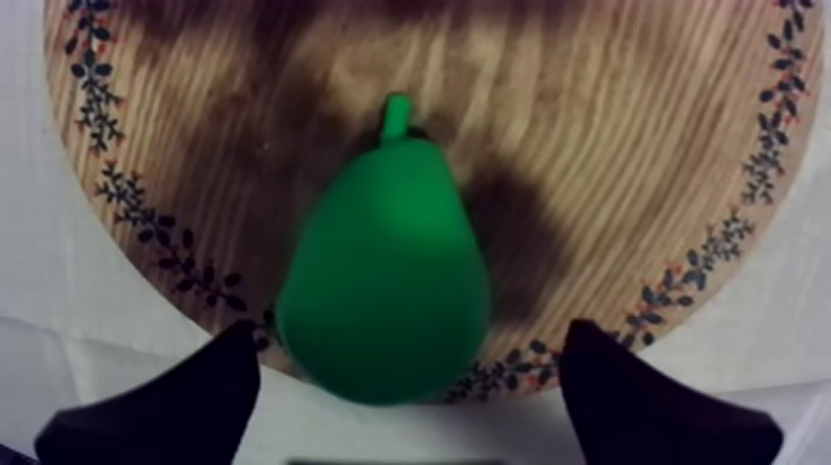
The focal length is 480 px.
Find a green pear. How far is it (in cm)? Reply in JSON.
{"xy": [382, 285], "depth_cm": 12.0}
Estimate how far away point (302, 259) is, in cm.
12.3
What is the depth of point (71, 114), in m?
0.137
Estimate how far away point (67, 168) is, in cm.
15.2
